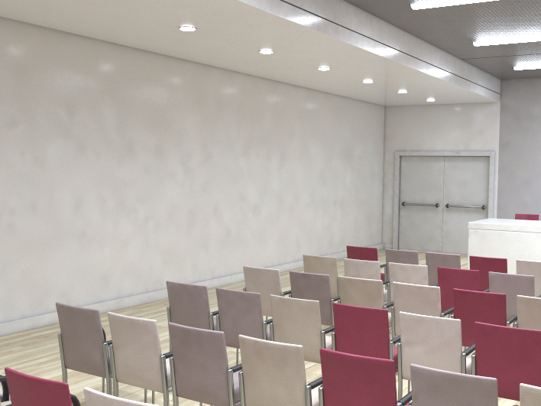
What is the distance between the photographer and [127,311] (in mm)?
8929

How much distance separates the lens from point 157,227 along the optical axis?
9744mm

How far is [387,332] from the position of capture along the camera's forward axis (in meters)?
4.98

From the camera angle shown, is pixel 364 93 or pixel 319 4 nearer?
pixel 319 4

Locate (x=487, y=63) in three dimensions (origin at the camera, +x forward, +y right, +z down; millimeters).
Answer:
(12840, 4137, -2661)

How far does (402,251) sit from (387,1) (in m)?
3.15

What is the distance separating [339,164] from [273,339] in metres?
9.38

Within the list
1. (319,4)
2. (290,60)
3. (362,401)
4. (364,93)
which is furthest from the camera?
(364,93)

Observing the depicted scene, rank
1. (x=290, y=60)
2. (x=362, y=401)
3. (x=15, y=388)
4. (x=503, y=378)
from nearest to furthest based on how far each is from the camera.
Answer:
(x=15, y=388), (x=362, y=401), (x=503, y=378), (x=290, y=60)

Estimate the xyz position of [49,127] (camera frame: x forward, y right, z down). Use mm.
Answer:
(8052, -2622, -897)

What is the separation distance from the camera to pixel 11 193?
7653mm

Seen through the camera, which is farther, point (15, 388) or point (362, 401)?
point (362, 401)

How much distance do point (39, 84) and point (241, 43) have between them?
2517 mm

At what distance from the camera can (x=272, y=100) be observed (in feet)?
40.0

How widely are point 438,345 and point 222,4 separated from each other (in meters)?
3.86

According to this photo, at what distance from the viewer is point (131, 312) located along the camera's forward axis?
350 inches

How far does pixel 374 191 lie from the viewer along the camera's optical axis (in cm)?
1624

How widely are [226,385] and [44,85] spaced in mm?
5081

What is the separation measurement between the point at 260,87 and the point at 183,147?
7.75 feet

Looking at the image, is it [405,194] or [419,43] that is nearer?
[419,43]

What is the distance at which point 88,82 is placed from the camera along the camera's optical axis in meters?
8.53

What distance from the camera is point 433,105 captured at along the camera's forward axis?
15.9m

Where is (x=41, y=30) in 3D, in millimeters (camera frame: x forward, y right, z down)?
(7895, -2662, -2009)
